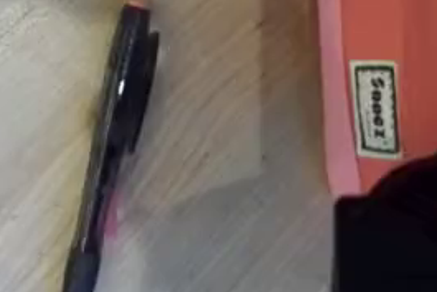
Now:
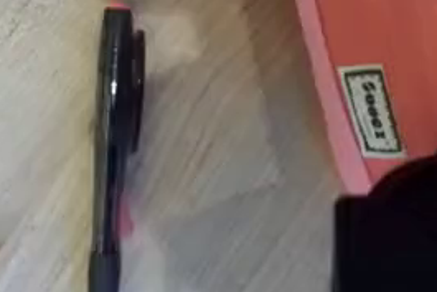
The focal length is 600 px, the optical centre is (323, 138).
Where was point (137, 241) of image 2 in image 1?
[119, 243]
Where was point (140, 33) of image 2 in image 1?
[156, 35]
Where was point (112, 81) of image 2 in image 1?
[121, 78]
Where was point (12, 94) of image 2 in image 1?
[15, 78]
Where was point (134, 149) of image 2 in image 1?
[131, 149]
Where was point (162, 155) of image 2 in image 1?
[157, 159]
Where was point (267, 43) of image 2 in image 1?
[276, 62]
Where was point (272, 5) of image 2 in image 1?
[286, 26]
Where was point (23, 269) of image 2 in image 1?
out of view
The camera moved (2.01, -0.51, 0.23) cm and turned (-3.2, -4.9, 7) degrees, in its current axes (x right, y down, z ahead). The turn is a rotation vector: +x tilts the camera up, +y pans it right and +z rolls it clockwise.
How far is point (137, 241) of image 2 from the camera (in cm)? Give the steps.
Same point in image 1: (119, 243)
Lens distortion: small
Without the rotation = (119, 243) rotated by (3.2, 4.9, -7) degrees = (188, 227)
Shift in x = 188 - 137 = 51 px
Pixels from centre = 188 - 323 = -135 px
Depth = (focal length × move right - pixels from centre × move ahead) / shift = (600 × 2.01 - (-135) × 0.23) / 51 = (1206 - (-31.05)) / 51 = 1237.05 / 51 = 24.3 cm
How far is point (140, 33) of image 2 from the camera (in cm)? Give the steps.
Same point in image 1: (156, 35)
Lens distortion: small
Without the rotation = (156, 35) rotated by (3.2, 4.9, -7) degrees = (196, 21)
Shift in x = 196 - 140 = 56 px
Pixels from centre = 196 - 323 = -127 px
Depth = (focal length × move right - pixels from centre × move ahead) / shift = (600 × 2.01 - (-127) × 0.23) / 56 = (1206 - (-29.21)) / 56 = 1235.21 / 56 = 22.1 cm
